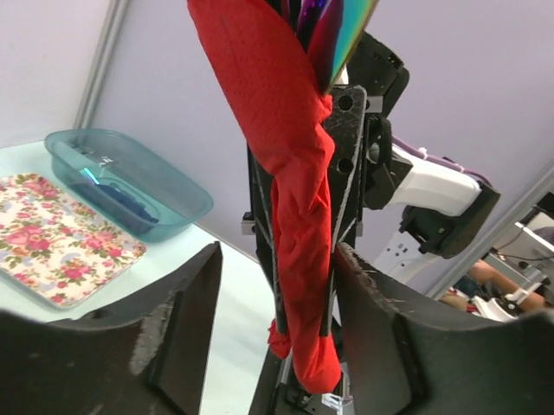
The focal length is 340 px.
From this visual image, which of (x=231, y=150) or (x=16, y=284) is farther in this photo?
(x=231, y=150)

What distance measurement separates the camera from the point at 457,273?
851 millimetres

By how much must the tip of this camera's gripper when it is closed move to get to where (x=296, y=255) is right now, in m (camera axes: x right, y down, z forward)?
(0.008, -0.001, -0.029)

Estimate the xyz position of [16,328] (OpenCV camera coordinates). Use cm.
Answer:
(-3.1, 1.4, 3.9)

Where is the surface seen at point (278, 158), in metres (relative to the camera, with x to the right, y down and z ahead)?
(-0.001, -0.016, 0.102)

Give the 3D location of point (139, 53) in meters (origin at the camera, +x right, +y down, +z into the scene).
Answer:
(-0.345, -0.387, 0.826)

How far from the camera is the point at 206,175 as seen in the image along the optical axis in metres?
0.900

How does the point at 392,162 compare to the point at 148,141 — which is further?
the point at 148,141

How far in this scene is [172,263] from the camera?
2.339 feet

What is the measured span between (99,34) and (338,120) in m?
0.852

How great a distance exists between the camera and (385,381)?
0.255 ft

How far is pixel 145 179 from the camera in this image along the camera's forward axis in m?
0.886

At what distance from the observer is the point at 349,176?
0.171m

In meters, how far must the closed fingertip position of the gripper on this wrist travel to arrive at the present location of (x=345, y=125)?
0.075

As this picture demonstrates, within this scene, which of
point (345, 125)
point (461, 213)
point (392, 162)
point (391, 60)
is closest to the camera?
point (345, 125)

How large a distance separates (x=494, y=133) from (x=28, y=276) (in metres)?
0.927

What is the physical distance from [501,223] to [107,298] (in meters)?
0.851

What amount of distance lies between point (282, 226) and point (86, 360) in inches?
3.00

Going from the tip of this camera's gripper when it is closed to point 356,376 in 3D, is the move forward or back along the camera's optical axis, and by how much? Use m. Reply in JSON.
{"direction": "back", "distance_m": 0.043}

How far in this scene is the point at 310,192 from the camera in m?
0.105

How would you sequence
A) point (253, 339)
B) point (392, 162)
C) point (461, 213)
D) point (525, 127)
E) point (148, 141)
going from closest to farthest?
point (392, 162)
point (461, 213)
point (253, 339)
point (525, 127)
point (148, 141)

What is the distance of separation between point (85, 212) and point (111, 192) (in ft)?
0.258

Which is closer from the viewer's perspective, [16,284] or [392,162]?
[392,162]

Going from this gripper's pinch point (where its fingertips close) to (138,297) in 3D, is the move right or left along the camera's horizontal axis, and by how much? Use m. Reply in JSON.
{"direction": "left", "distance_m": 0.035}

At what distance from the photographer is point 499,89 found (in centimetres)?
70.6

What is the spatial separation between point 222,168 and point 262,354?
47.1cm

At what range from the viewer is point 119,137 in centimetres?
87.8
